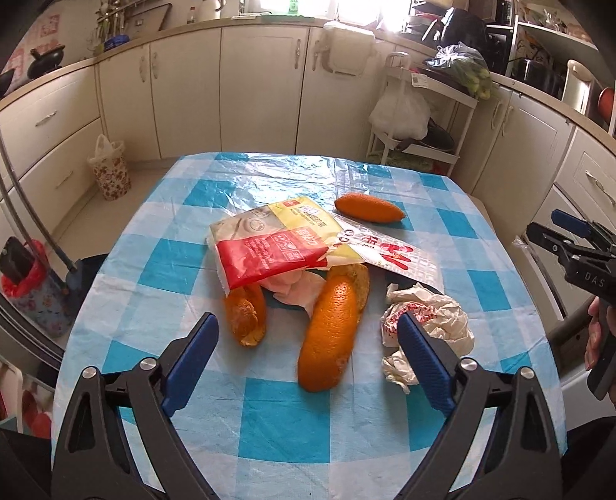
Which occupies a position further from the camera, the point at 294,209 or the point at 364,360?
the point at 294,209

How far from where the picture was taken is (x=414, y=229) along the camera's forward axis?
26.7 centimetres

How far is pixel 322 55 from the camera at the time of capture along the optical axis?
71.1cm

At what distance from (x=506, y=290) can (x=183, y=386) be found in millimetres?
322

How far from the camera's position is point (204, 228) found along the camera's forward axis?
0.23 m

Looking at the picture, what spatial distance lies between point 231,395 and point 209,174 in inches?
10.91

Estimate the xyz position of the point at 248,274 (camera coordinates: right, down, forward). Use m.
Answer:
(-0.039, 0.016, 0.156)

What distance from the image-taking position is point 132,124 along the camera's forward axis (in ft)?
2.84

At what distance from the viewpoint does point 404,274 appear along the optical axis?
18.2 centimetres

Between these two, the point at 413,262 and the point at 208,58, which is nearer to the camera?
the point at 413,262

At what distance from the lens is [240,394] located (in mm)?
127

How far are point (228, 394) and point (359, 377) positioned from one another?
0.09 meters

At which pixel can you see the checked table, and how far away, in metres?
[269,415], 0.121 metres

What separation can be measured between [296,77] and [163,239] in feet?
3.09

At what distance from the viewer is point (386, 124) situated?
770mm

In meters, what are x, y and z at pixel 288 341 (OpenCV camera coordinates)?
(-0.013, 0.065, 0.159)

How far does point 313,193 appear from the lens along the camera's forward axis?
0.953 ft

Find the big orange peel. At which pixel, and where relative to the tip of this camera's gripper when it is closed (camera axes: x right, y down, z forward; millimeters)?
[330,327], offset (16, 15, 16)

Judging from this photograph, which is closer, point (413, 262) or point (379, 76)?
point (413, 262)
